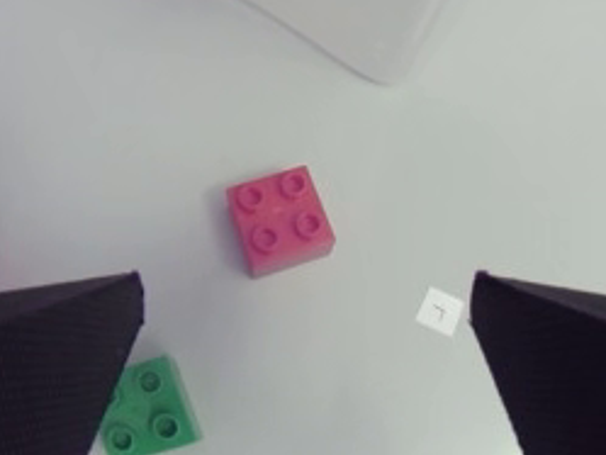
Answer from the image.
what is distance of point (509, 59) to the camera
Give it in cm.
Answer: About 25.2 cm
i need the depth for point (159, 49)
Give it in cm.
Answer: About 24.0 cm
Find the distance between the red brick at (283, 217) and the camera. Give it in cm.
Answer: About 19.9 cm
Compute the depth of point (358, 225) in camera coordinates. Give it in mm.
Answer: About 220 mm
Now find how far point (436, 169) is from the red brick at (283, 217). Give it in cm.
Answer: About 7.4 cm
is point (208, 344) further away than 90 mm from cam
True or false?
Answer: True
